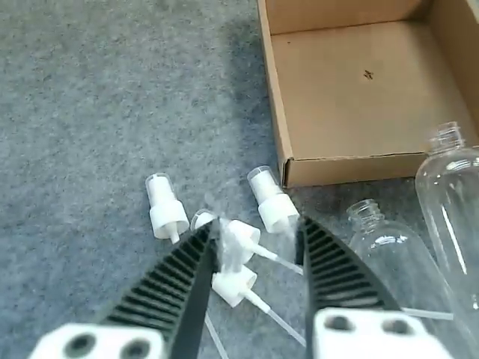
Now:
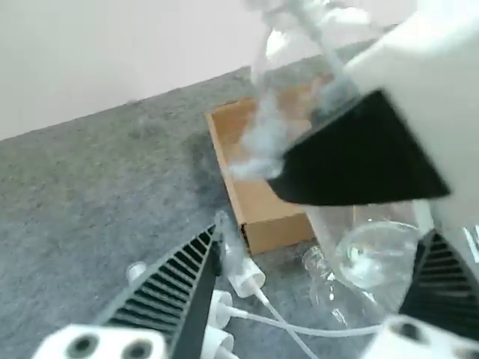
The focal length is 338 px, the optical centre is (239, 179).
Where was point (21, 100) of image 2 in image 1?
out of view
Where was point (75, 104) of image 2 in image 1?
out of view
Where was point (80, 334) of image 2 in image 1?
on the gripper
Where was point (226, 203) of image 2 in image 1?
[265, 119]
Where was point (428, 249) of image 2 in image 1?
on the gripper
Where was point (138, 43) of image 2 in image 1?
out of view
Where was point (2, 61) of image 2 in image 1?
out of view
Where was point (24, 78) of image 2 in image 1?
out of view
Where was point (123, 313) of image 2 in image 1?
on the gripper
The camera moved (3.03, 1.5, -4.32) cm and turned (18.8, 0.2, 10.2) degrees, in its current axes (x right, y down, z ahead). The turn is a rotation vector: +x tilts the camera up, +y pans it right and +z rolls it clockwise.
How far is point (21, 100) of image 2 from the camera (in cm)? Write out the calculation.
Same point in image 1: out of view, so can't triangulate
Depth ≈ 42.5 cm
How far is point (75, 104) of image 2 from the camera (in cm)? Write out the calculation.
Same point in image 1: out of view, so can't triangulate
Depth ≈ 44.3 cm
